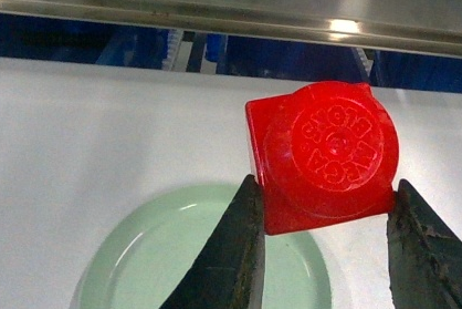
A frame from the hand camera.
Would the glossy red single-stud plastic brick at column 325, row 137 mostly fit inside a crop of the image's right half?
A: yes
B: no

A: yes

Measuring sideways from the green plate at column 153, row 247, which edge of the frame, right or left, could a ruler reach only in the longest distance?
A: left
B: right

B: right

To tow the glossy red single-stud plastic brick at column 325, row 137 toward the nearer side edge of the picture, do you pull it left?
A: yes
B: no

B: no

